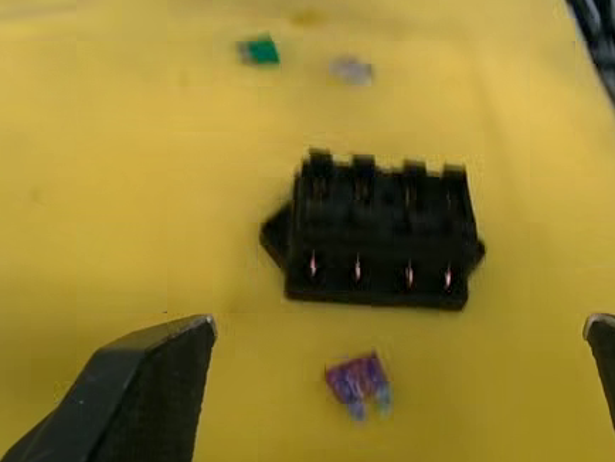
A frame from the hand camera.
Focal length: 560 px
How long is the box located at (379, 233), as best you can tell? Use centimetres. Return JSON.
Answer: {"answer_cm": 7.6}
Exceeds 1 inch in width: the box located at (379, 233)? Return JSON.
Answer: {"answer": true}
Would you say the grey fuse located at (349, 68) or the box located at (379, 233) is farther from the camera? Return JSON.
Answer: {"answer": "grey fuse"}
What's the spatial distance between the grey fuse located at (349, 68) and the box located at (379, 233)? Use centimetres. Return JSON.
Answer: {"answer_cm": 12.9}
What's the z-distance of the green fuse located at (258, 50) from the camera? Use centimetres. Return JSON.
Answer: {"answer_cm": 27.4}
